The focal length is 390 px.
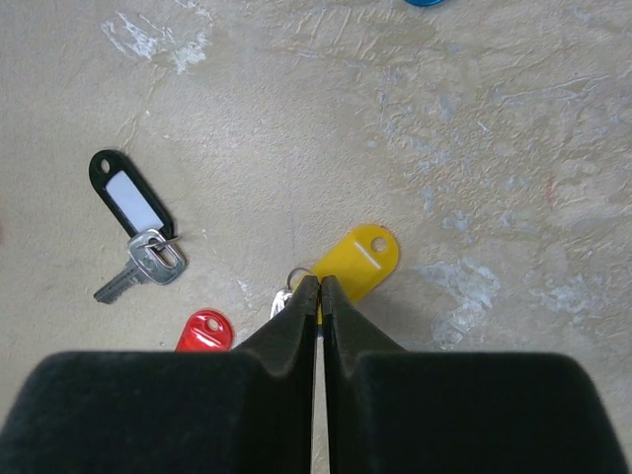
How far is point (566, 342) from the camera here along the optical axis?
0.143m

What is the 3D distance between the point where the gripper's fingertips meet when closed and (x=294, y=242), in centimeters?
2.0

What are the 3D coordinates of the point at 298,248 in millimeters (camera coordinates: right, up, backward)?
(-10, -2, -157)

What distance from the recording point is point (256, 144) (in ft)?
0.494

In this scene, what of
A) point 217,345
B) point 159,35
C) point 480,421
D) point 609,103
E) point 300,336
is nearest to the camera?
point 480,421

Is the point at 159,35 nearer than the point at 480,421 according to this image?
No

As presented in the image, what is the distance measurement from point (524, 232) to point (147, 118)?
6.01 inches

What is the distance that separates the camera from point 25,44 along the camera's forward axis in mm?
161

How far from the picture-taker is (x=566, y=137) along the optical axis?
0.129m

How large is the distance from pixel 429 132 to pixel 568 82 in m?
0.046

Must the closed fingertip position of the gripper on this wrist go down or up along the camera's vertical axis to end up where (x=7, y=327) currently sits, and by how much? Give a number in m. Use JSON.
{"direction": "down", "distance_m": 0.028}

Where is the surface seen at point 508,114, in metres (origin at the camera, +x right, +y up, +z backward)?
(0.063, 0.043, -0.131)

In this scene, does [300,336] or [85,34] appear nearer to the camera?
[300,336]

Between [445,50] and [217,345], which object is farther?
[217,345]

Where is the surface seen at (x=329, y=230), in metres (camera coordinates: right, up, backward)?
(0.003, 0.005, -0.152)

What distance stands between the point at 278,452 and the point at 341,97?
0.120 metres

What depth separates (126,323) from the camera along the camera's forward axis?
7.18 inches

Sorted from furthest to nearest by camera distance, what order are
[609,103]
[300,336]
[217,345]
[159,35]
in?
[217,345] > [159,35] > [609,103] > [300,336]

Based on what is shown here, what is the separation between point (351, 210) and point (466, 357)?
0.385 ft

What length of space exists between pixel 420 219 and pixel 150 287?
12.2 centimetres

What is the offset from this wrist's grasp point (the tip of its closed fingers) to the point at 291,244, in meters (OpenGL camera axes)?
(-0.011, 0.015, -0.007)

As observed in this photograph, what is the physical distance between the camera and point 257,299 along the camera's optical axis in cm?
16.5

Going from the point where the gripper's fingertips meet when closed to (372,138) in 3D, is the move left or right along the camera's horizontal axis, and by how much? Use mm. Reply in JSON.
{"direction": "right", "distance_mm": 19}

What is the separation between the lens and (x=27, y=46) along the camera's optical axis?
16.1 cm

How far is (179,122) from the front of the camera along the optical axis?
0.155 metres

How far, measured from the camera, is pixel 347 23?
0.441ft
